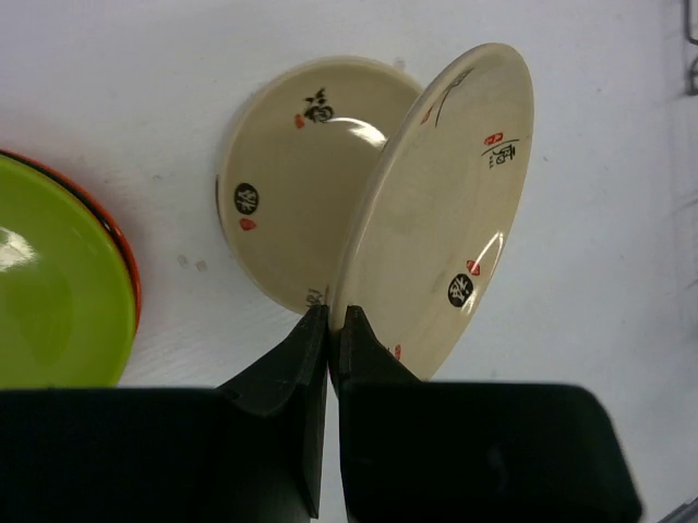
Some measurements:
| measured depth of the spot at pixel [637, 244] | 38 cm |
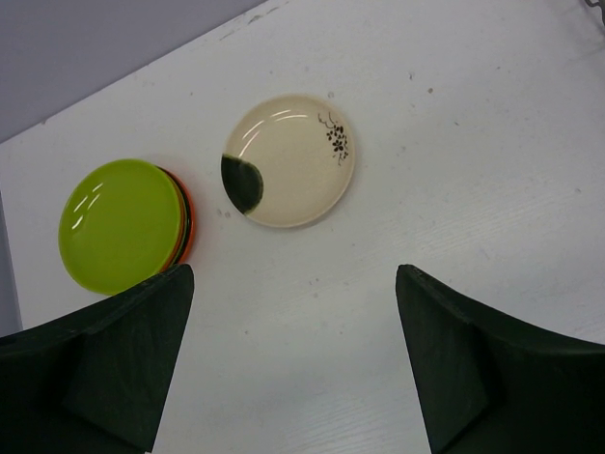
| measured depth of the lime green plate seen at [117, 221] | 44 cm |
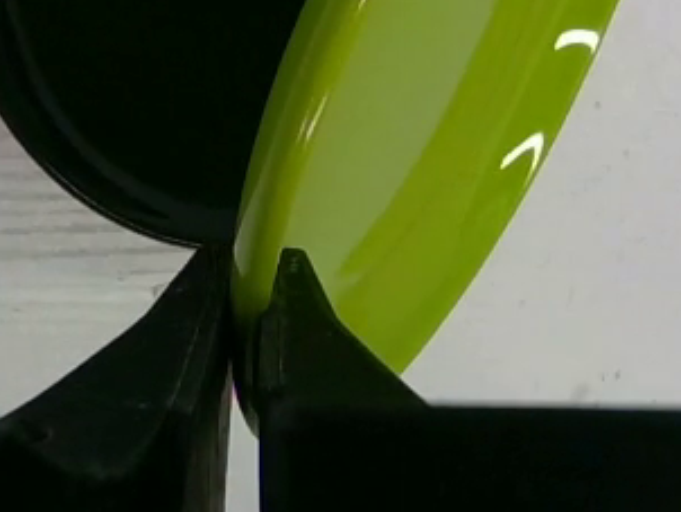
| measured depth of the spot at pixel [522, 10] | 20 cm |
